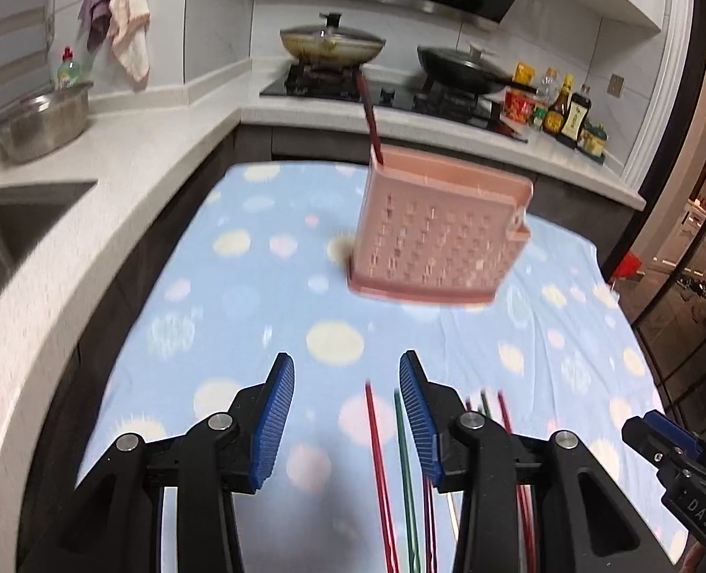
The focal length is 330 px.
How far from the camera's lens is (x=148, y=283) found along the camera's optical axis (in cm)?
38.8

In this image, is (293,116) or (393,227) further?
(293,116)

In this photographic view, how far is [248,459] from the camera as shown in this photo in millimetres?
68

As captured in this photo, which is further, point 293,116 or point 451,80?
point 451,80

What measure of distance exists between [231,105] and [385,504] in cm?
77.9

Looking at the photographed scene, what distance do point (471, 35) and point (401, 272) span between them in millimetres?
1201

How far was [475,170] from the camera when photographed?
1.030 ft

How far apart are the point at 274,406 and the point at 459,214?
24.6 centimetres

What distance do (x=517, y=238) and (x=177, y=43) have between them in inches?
30.68

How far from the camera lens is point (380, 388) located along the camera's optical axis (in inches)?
10.98

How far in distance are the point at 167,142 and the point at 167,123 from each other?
12.5 cm

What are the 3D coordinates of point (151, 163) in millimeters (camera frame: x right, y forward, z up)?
(-302, 394, 183)

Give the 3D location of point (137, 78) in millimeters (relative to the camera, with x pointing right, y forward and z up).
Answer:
(-508, 523, 489)

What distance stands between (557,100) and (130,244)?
140.8 centimetres

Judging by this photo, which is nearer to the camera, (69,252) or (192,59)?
(69,252)

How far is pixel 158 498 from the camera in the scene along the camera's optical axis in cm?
6.1

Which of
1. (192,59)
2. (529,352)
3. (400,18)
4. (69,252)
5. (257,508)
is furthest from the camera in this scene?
(400,18)

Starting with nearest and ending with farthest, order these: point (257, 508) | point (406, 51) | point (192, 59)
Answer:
point (257, 508)
point (192, 59)
point (406, 51)

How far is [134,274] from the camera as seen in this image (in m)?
0.349

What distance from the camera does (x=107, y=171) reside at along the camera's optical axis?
367 millimetres

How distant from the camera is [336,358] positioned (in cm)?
29.4

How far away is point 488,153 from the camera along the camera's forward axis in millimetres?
714

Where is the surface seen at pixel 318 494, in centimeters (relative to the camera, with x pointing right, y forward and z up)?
(-2.5, 20.5, -15.5)
